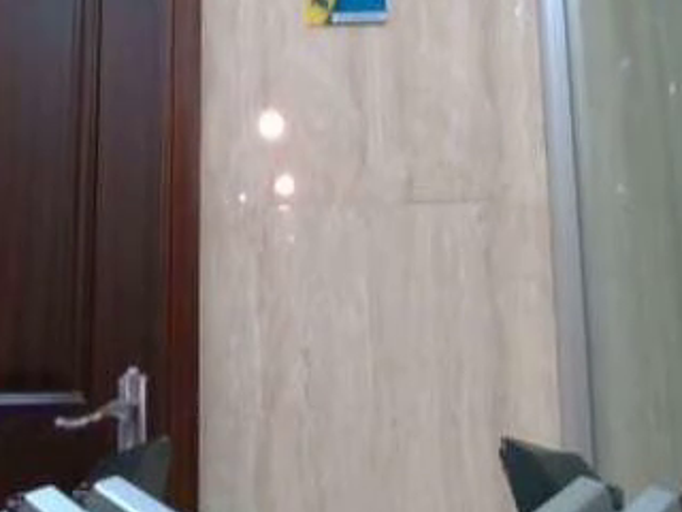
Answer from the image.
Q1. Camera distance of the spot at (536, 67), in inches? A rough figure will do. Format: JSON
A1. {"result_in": 41}

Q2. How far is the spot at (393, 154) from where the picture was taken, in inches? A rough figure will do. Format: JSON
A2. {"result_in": 39}

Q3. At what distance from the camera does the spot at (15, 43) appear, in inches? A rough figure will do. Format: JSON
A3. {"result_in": 41}

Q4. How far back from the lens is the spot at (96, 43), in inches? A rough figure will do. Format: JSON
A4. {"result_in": 41}

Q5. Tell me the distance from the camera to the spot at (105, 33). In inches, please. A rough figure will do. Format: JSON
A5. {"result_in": 41}

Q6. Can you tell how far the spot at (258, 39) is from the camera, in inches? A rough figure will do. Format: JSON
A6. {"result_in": 39}

